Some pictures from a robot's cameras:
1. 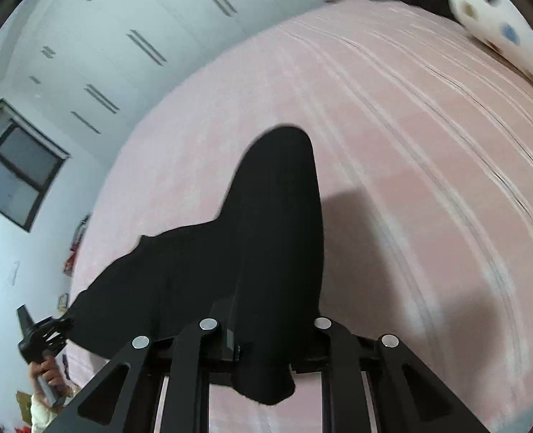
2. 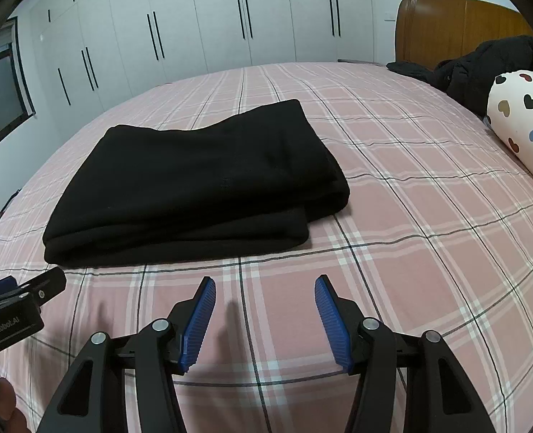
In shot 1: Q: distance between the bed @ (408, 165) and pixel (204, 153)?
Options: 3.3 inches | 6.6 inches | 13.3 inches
13.3 inches
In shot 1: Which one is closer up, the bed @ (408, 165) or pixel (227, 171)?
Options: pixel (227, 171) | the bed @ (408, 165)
the bed @ (408, 165)
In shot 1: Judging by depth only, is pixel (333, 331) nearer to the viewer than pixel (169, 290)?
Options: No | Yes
Yes
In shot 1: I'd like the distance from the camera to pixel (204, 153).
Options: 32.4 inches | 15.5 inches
15.5 inches
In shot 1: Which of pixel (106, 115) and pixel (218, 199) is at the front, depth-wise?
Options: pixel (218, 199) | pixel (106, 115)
pixel (218, 199)
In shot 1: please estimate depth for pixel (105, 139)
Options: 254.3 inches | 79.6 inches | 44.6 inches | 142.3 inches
79.6 inches
